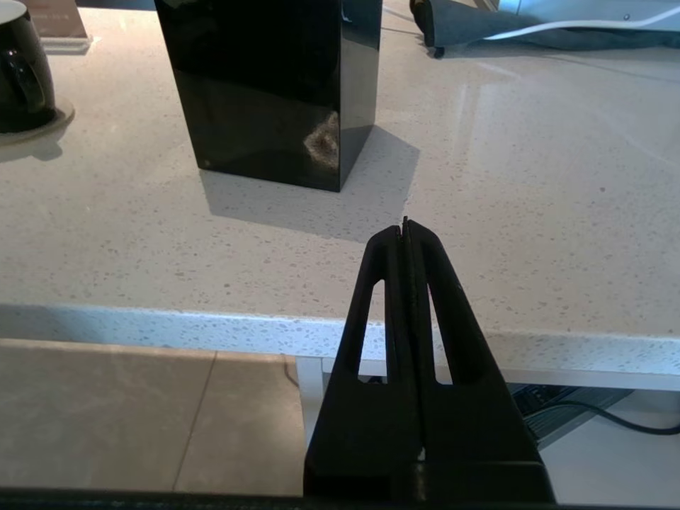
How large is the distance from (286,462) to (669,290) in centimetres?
95.6

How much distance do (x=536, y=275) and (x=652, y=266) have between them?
0.08 meters

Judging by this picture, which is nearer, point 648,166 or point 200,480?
point 648,166

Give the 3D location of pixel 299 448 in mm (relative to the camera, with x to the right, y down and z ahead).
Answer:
(-94, 457, 1071)

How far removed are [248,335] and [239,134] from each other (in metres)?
0.15

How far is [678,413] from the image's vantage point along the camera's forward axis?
894 mm

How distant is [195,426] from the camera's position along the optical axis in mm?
1106

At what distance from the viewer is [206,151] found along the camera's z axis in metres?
0.36

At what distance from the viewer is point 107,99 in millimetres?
487

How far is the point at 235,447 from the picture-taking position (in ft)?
3.51

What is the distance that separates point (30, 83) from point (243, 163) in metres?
0.21

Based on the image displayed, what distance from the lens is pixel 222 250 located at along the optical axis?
0.31 m

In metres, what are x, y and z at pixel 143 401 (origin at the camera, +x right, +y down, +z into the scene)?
(-0.490, 0.368, 1.151)

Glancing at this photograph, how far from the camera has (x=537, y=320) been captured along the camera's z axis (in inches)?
10.15

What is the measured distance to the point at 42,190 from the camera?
1.215 feet

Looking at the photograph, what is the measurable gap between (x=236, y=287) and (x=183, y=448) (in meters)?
0.95

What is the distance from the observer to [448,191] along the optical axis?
0.35 metres

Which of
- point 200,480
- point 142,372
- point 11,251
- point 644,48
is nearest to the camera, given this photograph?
point 11,251

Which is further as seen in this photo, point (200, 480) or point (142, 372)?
point (142, 372)

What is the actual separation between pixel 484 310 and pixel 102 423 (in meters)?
1.14

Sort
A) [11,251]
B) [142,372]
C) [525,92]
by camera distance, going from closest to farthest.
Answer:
[11,251], [525,92], [142,372]

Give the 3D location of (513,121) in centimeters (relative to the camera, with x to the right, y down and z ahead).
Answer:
(17.4, -13.4, 44.4)

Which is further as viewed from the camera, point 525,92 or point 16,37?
point 525,92
